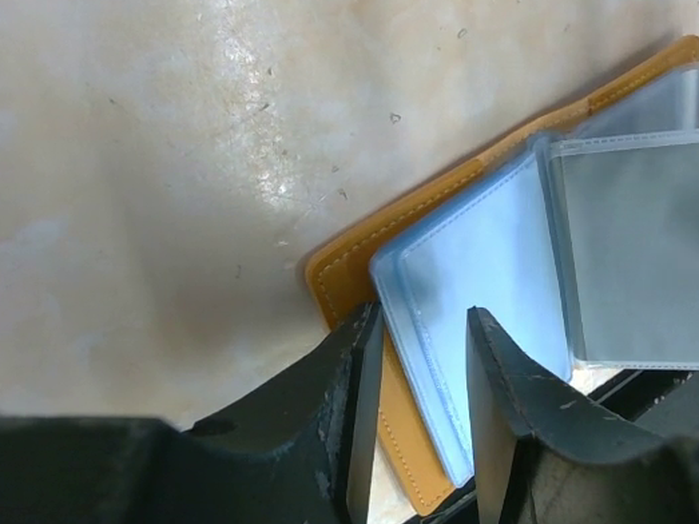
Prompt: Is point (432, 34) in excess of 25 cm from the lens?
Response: nope

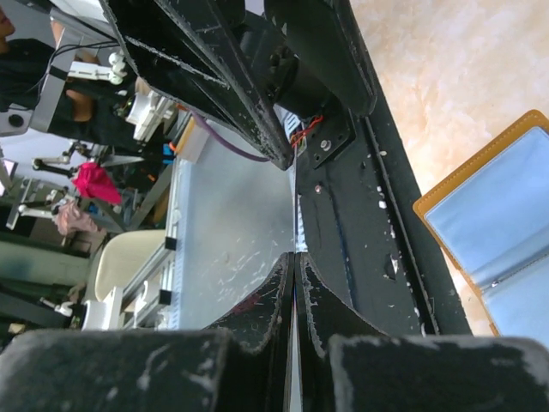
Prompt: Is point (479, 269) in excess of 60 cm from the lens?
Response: nope

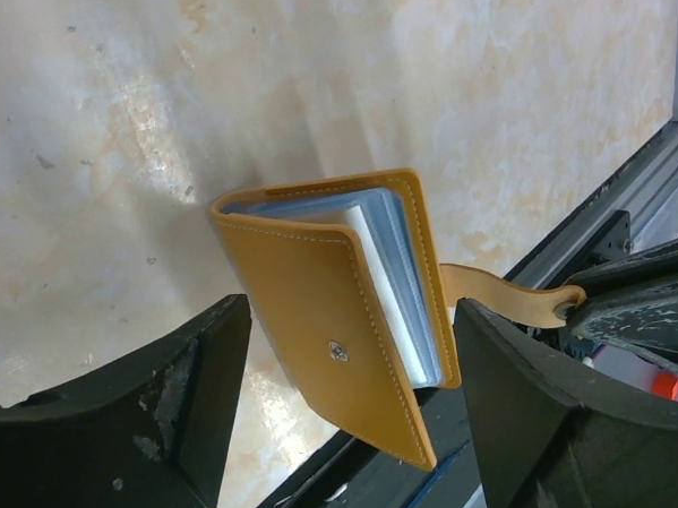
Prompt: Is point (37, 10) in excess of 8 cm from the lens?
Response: yep

